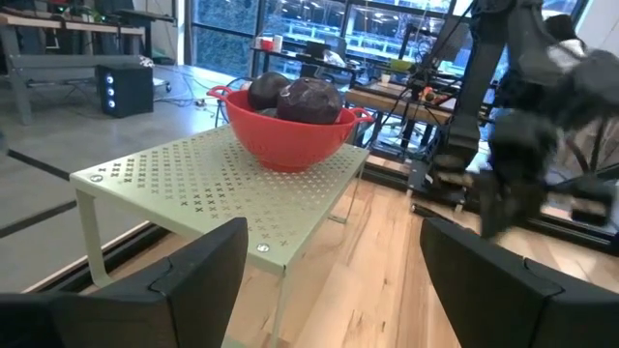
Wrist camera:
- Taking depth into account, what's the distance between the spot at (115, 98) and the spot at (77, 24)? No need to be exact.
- roughly 69 cm
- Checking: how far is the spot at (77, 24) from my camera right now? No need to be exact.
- It's roughly 282 cm from the lens.
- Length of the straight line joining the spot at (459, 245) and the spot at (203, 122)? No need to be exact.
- My estimate is 371 cm.
